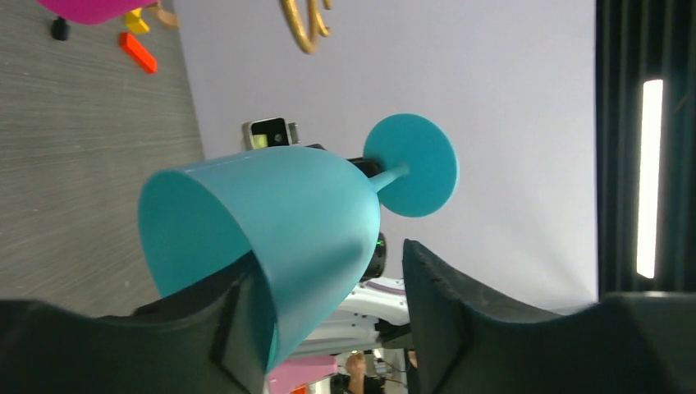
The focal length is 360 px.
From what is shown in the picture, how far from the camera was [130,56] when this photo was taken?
1.873 feet

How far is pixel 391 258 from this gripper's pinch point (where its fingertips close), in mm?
774

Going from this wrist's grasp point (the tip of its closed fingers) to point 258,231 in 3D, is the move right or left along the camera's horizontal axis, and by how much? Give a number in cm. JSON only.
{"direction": "left", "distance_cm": 2.4}

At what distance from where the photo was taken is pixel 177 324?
0.057 meters

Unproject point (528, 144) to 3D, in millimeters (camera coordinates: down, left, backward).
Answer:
(-131, -436, -854)

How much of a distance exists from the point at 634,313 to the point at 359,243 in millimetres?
119

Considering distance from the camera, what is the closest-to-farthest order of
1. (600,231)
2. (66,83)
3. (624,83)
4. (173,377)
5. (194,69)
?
1. (173,377)
2. (66,83)
3. (194,69)
4. (624,83)
5. (600,231)

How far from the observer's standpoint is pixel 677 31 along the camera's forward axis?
5.807ft

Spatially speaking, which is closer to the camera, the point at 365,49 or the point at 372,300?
the point at 372,300

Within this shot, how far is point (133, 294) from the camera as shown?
504mm

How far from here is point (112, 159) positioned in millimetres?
498

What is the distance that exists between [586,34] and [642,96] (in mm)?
1669

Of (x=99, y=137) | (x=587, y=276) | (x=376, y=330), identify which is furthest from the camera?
(x=587, y=276)

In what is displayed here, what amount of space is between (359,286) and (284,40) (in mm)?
582

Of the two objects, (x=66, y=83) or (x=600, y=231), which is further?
(x=600, y=231)

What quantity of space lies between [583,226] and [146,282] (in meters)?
0.980

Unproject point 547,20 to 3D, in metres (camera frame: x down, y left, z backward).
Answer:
(-0.404, -0.454, -0.801)

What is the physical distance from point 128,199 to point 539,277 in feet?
3.088

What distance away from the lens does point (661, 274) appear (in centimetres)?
202.6

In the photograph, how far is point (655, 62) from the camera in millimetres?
1927

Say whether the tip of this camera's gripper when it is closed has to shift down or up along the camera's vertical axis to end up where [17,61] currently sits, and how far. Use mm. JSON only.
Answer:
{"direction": "up", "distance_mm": 163}

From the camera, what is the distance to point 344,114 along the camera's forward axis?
827mm

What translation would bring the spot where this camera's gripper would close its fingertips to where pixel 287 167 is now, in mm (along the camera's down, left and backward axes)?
(-30, 20, 14)

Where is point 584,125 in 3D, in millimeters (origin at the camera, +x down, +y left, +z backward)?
(-176, -571, -846)

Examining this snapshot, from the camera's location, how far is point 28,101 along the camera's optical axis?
379 millimetres

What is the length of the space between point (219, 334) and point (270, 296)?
1.55 inches

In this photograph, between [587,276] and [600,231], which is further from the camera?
[600,231]
